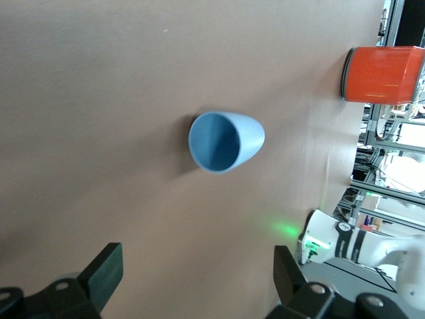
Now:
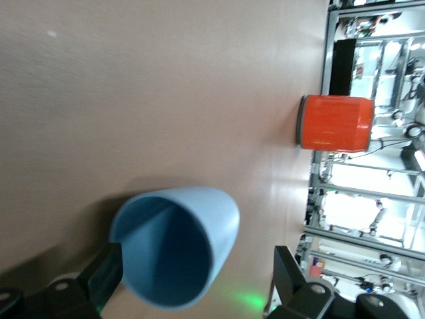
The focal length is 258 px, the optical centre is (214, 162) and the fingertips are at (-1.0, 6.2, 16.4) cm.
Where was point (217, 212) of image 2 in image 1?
[248, 130]
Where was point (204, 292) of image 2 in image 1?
[234, 168]
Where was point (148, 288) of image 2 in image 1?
[206, 164]
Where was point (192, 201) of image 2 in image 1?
[236, 120]
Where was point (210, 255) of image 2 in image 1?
[239, 148]
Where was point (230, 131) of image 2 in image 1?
[267, 83]
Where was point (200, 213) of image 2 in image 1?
[239, 126]
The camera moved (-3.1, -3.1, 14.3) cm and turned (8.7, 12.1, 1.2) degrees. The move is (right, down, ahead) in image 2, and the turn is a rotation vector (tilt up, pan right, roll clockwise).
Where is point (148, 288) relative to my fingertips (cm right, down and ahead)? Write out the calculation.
Same point in image 1: (206, 164)
Lens distortion: small
Without the rotation = (206, 164) rotated by (-8.7, -12.1, -1.2) degrees = (150, 205)
Disparity in y = 205 − 288 = -83 px
Pixels from centre = 205 − 162 = 43 px
Depth = (focal length × move down − pixels from centre × move ahead) / disparity = (258 × (-3.1) − 43 × 14.3) / (-83) = (-799.8 − 614.9) / (-83) = -1414.7 / (-83) = 17.0 cm
Right of the camera = (x − centre x) × depth / focal length = (148 − 214) × 17.0 / 258 = -4.3 cm
Down from the camera = (y − centre y) × depth / focal length = (288 − 162) × 17.0 / 258 = 8.3 cm
Offset = (right, down, depth) − fingertips = (-4.3, 8.3, 17.0) − (-1.0, 6.2, 16.4) = (-3.3, 2.1, 0.6) cm
Would closing now pinch that exact spot? no
